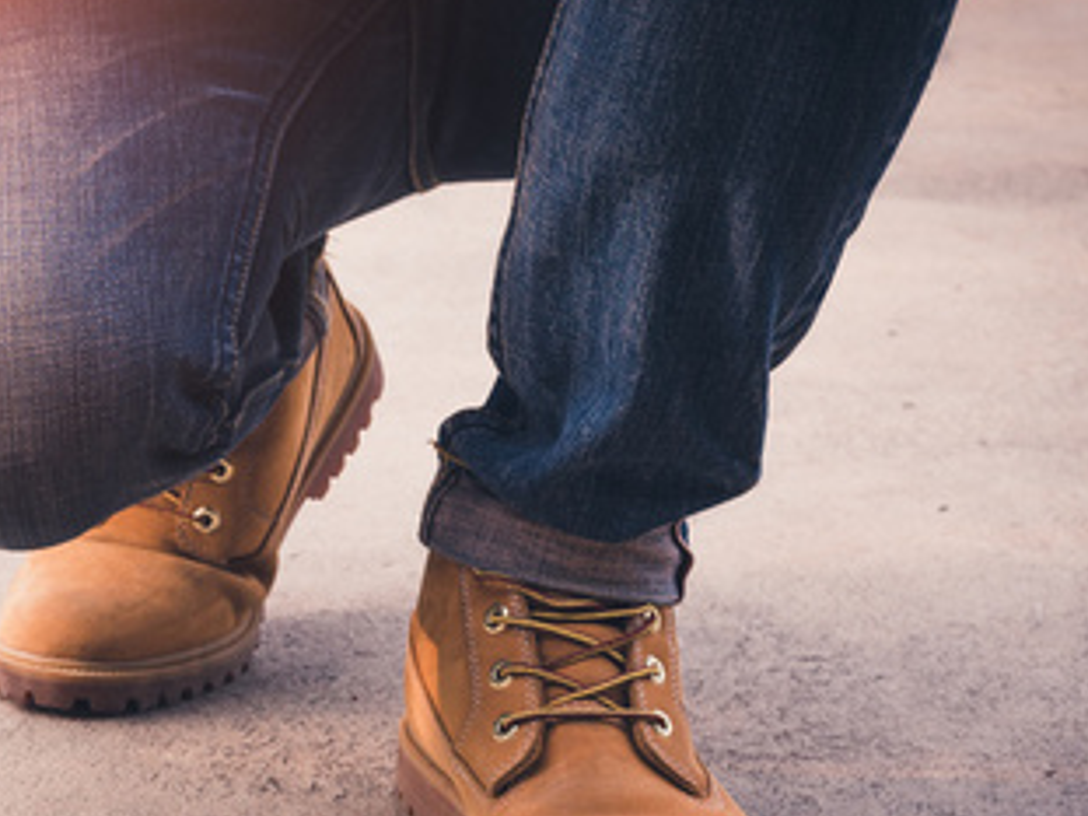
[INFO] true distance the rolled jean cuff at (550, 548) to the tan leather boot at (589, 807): 0.10 meters.
